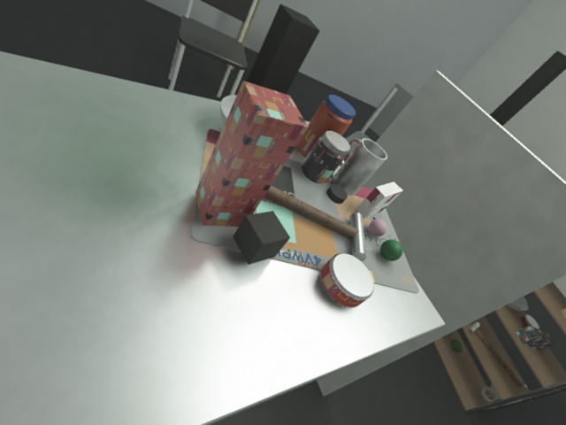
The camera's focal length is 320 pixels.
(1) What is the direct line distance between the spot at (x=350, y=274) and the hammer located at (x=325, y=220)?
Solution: approximately 12.3 centimetres
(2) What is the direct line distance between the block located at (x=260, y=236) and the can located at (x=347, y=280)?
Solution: approximately 15.7 centimetres
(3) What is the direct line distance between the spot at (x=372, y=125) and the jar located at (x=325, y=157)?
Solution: approximately 171.6 centimetres
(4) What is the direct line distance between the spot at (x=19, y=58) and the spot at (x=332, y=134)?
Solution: approximately 56.0 centimetres
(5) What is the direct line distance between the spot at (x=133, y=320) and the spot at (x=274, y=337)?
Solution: approximately 17.1 centimetres
